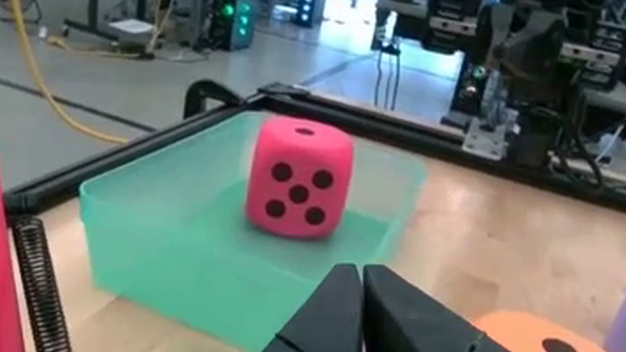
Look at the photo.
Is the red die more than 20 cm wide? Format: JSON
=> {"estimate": false}
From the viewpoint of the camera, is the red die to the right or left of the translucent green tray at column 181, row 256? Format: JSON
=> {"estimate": "right"}
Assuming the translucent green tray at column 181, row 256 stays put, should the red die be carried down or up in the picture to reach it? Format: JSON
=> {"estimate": "down"}
